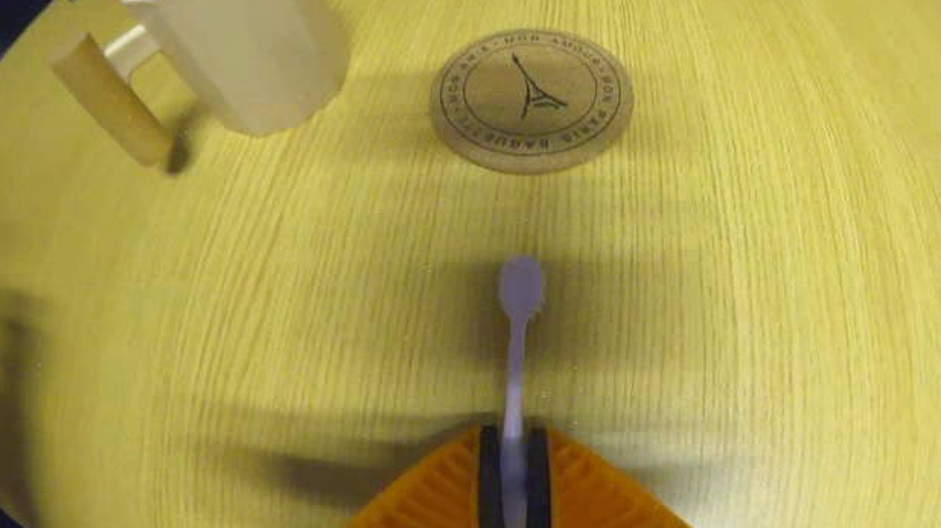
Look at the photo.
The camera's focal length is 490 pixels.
[request] For a 20 centimeters opening, is the round cork coaster at column 529, row 89 narrow enough?
[reply] Yep.
[request] In the actual world, the beige cup at column 224, row 2 is how far from the round cork coaster at column 529, row 89 in centimetres? Reply in plain English.
[reply] The distance is about 14.2 centimeters.
[request] depth check: the round cork coaster at column 529, row 89 vs the beige cup at column 224, row 2, which is farther
Reply in plain English.
[reply] The more distant is the round cork coaster.
